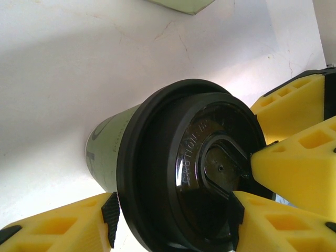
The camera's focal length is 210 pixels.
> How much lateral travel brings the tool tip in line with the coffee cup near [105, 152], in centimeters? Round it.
4 centimeters to the left.
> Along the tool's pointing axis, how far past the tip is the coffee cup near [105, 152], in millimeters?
Roughly 30 millimeters.
